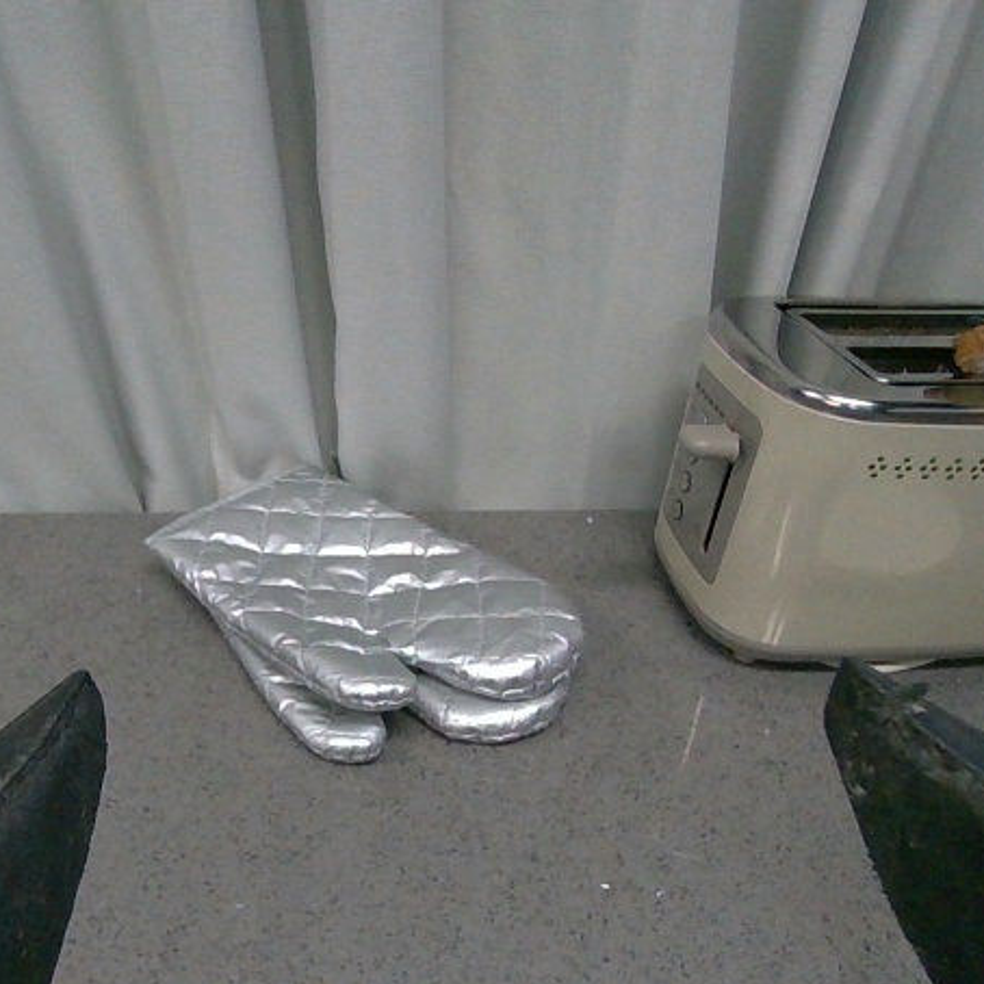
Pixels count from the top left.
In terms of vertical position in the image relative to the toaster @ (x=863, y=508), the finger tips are further down.
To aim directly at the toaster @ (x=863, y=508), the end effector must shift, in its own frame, down.
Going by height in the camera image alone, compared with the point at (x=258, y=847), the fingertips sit higher.
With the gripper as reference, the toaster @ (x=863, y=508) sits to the right.
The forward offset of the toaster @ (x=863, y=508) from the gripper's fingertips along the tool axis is 32.5 centimetres.
